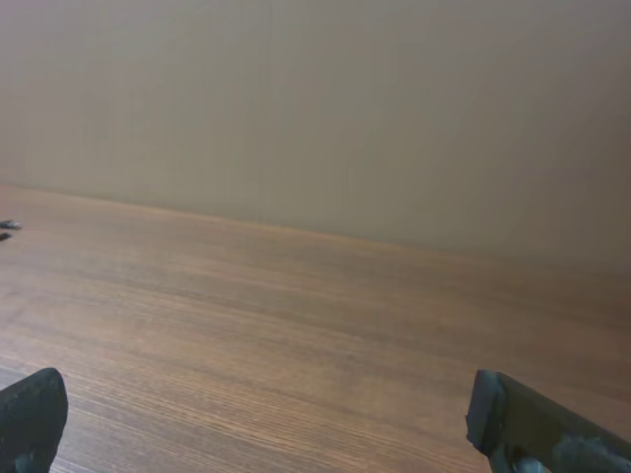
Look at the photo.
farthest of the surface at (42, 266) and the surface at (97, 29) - the surface at (97, 29)
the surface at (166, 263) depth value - 526 millimetres
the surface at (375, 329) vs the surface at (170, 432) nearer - the surface at (170, 432)
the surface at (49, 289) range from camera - 453 millimetres
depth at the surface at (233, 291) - 481 millimetres
